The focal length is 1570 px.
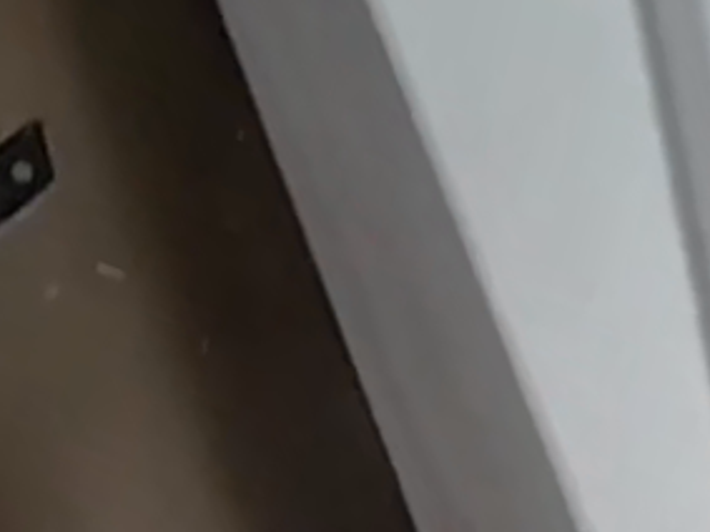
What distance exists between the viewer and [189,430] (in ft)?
1.22

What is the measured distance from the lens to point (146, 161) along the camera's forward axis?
38.8 centimetres

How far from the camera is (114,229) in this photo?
0.38 m

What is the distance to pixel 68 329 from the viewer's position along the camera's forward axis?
1.236ft

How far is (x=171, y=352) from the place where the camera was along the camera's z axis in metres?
0.38

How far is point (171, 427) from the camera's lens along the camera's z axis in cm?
37.3

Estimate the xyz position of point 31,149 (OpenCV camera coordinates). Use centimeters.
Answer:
(-7.9, -2.9, 38.6)

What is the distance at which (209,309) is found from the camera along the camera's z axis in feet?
1.24

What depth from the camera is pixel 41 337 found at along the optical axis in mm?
375

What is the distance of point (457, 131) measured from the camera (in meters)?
0.20

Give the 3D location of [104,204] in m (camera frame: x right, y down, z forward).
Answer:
(-0.062, -0.015, 0.385)

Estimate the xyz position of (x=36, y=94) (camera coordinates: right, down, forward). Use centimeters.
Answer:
(-7.9, -4.2, 38.9)
